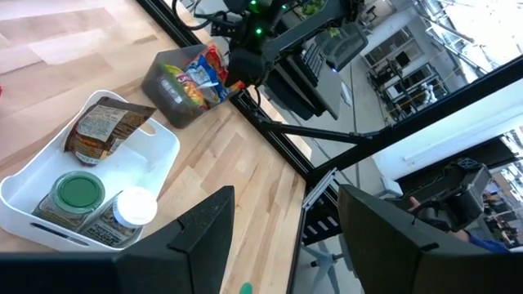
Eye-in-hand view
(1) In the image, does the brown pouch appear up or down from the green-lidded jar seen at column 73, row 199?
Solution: Up
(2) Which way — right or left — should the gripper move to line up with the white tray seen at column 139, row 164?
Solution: Left
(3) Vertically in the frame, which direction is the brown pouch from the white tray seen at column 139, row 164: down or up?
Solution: Up
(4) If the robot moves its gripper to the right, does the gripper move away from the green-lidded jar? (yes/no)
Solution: Yes
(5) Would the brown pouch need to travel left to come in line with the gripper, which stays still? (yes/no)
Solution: No
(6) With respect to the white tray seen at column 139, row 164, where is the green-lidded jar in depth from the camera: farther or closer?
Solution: Closer
